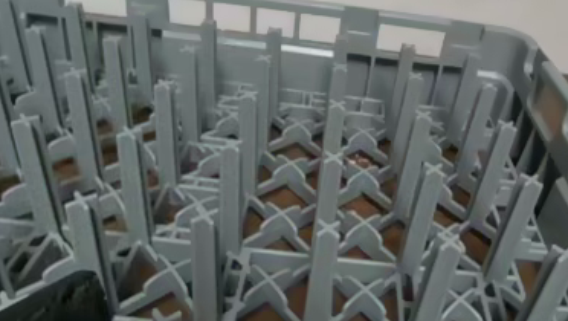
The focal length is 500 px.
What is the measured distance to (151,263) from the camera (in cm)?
30.1

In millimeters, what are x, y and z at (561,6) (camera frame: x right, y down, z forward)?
(328, -181, 541)

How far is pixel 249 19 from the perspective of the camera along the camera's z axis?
0.438 metres

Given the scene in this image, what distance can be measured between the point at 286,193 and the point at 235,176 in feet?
0.335

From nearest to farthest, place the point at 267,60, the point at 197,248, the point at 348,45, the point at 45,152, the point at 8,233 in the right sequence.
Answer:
the point at 197,248
the point at 45,152
the point at 8,233
the point at 267,60
the point at 348,45

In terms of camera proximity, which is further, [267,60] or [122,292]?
[267,60]

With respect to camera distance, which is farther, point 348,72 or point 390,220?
point 348,72

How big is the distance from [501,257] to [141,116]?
30.6cm

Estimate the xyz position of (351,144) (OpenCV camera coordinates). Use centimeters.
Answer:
(5.7, -1.4, 40.5)

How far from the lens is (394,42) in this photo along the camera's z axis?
0.470 m

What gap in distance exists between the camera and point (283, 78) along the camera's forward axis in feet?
1.510

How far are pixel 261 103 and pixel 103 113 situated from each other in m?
0.129

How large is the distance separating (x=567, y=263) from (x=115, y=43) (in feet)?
1.157

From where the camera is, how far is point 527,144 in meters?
0.363

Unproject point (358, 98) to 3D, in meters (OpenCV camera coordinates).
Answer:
(0.070, -0.058, 0.458)

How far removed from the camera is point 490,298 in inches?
11.20

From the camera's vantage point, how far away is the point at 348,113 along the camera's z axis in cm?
44.0

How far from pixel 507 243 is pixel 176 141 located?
8.45 inches

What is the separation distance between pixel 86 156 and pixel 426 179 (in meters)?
0.223

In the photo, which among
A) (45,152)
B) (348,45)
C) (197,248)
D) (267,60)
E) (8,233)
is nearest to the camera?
(197,248)

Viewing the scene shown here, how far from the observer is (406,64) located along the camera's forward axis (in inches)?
16.39

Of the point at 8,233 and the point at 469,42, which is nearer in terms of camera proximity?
the point at 8,233

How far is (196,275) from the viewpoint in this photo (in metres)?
0.233
